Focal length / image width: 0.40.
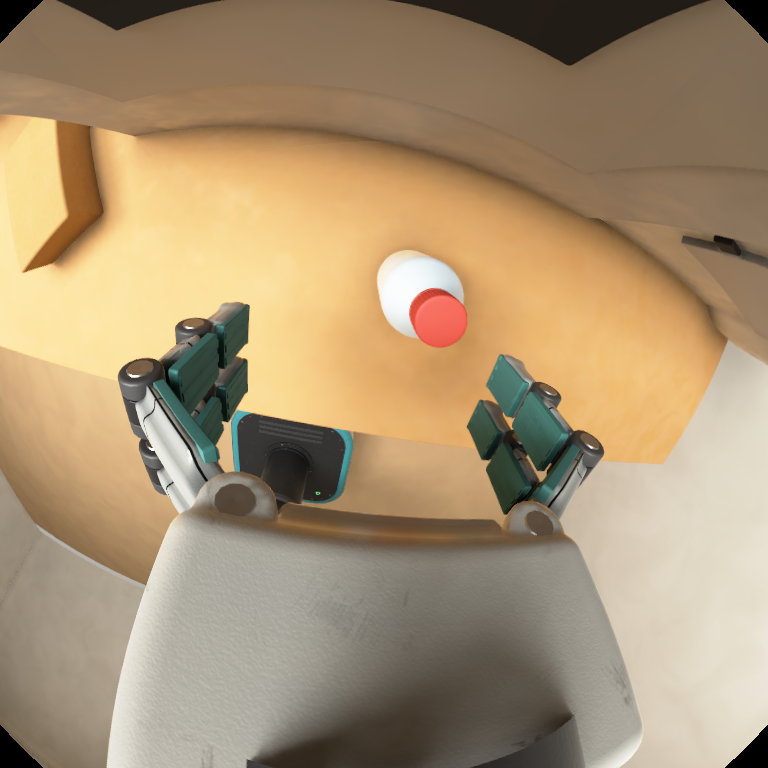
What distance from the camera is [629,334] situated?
1.008 ft

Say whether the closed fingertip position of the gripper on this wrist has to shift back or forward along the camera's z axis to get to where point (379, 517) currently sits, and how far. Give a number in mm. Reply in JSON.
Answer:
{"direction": "back", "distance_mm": 92}

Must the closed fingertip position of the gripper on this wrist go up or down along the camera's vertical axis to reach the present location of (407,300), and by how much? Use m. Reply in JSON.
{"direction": "up", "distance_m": 0.042}

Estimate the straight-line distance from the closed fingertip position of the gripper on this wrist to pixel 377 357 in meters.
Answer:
0.161

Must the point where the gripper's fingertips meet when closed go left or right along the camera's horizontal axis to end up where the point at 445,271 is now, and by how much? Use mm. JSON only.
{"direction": "right", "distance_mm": 45}

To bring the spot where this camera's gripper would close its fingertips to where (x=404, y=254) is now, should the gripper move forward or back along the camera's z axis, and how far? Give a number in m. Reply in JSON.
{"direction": "forward", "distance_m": 0.071}

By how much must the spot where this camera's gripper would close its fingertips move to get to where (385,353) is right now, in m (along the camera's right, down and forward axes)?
(0.008, -0.024, 0.158)

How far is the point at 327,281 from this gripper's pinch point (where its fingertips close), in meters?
0.157

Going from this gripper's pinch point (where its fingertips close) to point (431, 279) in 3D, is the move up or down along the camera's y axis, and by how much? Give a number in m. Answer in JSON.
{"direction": "up", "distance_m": 0.055}

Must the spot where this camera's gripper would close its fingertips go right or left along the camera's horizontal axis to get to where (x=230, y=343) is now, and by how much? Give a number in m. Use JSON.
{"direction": "left", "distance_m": 0.054}

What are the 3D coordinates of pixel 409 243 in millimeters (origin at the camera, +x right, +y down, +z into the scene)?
(23, -126, 258)

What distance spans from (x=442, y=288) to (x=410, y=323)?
1.12 inches

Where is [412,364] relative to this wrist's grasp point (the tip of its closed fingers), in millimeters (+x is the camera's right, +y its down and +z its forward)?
(36, -14, 166)

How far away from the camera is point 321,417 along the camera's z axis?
0.339m

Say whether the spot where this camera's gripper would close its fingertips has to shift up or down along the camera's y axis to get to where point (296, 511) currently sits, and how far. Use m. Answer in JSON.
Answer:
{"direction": "down", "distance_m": 0.030}

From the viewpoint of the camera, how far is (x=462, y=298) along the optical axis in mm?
191

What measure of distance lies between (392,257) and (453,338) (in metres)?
0.118

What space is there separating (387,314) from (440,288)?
4.1 centimetres

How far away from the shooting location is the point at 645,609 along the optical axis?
30.47 inches

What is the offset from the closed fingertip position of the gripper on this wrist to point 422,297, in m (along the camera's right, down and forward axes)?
(0.026, -0.038, 0.003)
